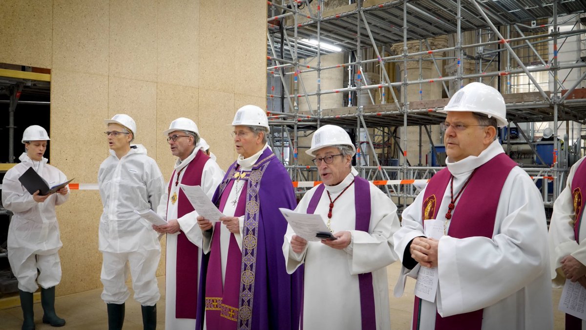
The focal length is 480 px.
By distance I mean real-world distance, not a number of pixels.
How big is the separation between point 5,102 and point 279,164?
4.91 metres

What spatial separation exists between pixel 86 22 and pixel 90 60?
0.52 metres

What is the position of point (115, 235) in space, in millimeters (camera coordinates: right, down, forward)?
(-1689, 671, 4602)

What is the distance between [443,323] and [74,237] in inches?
215

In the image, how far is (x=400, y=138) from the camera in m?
18.5

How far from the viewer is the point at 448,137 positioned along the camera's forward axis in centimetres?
249

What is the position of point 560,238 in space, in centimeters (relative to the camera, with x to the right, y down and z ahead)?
(183, 50, 330)

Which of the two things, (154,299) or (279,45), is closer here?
(154,299)

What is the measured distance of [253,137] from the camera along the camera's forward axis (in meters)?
3.96

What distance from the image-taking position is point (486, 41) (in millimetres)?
18578

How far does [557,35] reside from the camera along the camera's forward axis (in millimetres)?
9219

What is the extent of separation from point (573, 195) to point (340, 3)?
11677mm

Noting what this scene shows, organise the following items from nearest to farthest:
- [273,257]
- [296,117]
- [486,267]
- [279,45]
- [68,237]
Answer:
[486,267] < [273,257] < [68,237] < [296,117] < [279,45]

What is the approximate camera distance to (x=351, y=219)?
125 inches

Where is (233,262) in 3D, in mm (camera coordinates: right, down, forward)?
(-465, 756, 3752)

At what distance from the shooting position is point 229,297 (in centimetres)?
368

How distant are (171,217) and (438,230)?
2771mm

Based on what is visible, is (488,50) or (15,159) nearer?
(15,159)

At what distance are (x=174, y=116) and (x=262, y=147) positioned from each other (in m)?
3.96

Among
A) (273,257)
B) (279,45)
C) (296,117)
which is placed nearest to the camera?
(273,257)

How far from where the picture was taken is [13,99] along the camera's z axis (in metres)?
6.10

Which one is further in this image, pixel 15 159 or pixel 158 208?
pixel 15 159

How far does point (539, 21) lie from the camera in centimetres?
1723
